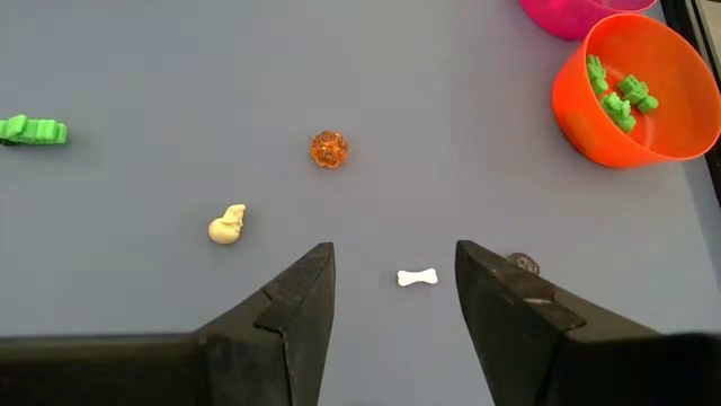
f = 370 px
Question: Horizontal and vertical move so the jaws point at the orange bowl at <639, 49>?
Answer: right by 21.5 centimeters / up by 6.6 centimeters

Question: Horizontal and vertical move so the jaws point at the white bone at <426, 276>?
Answer: right by 3.0 centimeters / down by 6.7 centimeters

Question: How far should the end effector advance along its axis to be level with the orange bowl at <639, 49>?
Answer: approx. 22.1 centimeters

Question: Quick check: fingertips to the white bone at <426, 276>, along the approach axis, how far?
Answer: approx. 9.6 centimeters

